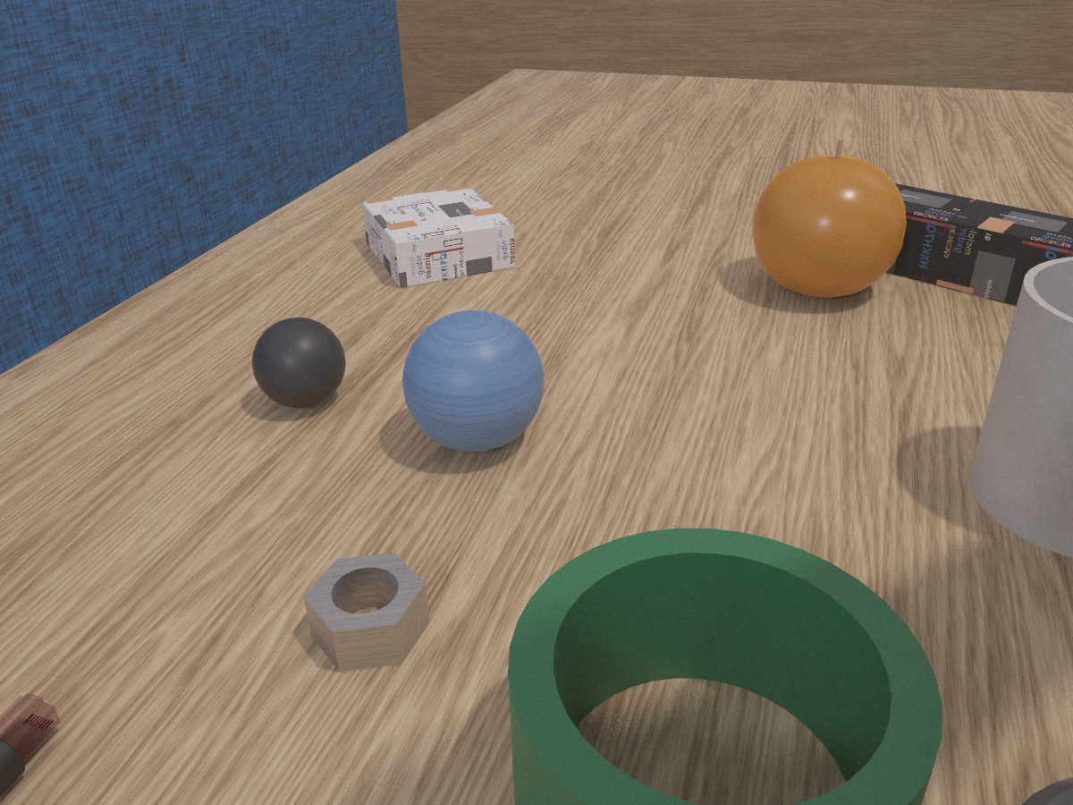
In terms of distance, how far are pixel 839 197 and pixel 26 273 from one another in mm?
532

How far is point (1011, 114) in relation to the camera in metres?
0.820

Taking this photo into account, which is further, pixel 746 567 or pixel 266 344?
pixel 266 344

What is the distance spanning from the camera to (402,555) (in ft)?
1.034

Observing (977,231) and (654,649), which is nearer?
(654,649)

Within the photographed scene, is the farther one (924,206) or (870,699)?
(924,206)

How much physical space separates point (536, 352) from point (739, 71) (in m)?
2.233

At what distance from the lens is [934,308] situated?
47.6 cm

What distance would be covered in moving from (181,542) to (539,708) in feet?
0.593

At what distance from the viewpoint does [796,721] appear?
25.1 cm

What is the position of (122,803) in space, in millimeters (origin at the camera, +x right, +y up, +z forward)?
(-107, -104, 234)

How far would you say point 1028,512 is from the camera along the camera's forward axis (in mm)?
311

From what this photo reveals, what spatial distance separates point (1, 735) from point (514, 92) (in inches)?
32.30

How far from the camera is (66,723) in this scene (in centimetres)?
25.6

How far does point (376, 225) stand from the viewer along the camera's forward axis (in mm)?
532

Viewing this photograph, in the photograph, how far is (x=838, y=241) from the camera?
1.462 ft

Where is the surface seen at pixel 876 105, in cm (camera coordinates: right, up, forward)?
(32.5, 28.4, 85.9)

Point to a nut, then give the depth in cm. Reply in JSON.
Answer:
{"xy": [373, 630], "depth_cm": 26.3}
